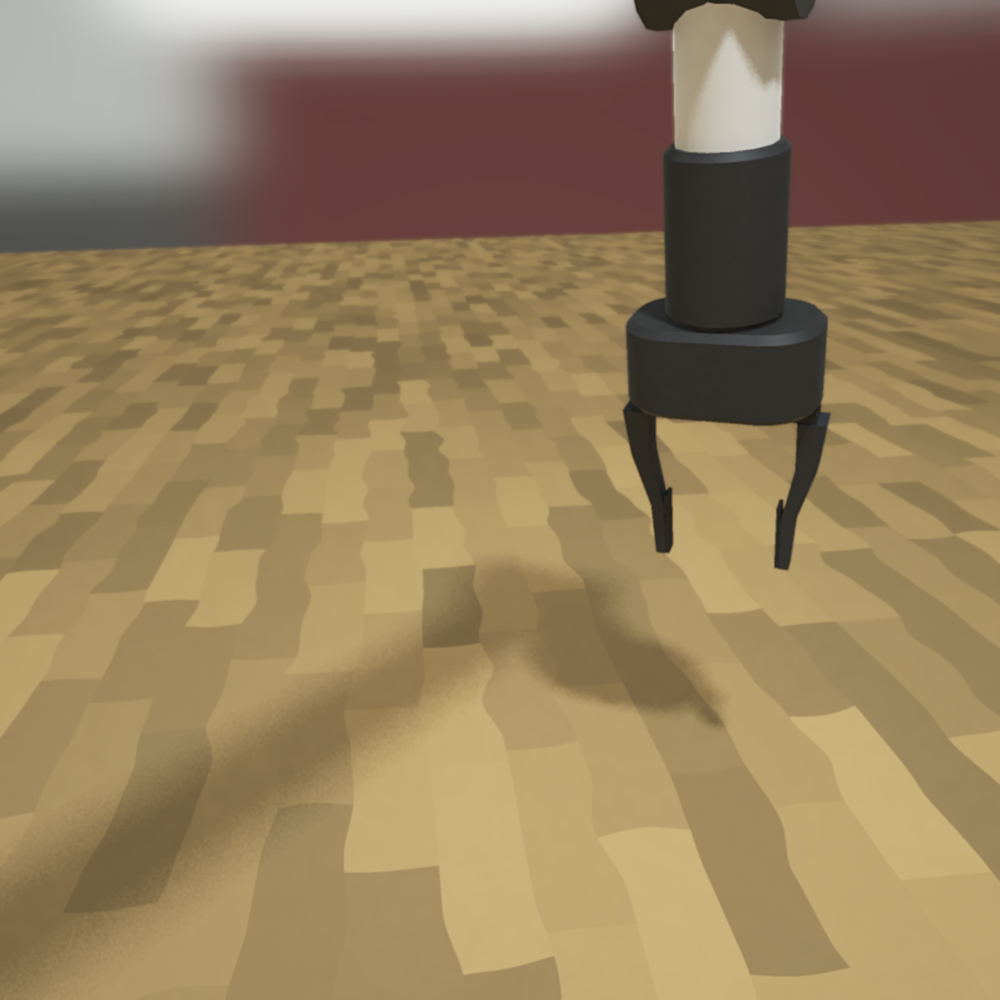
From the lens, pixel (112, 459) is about 46.4 in away.
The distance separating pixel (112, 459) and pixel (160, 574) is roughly 15.5 in.
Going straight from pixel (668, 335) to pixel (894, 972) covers 11.6 in.
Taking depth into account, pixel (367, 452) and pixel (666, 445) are 14.5 in apart.
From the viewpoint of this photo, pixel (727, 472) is 42.4 in away.
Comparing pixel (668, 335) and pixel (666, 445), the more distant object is pixel (666, 445).
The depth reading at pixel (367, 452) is 46.5 in.
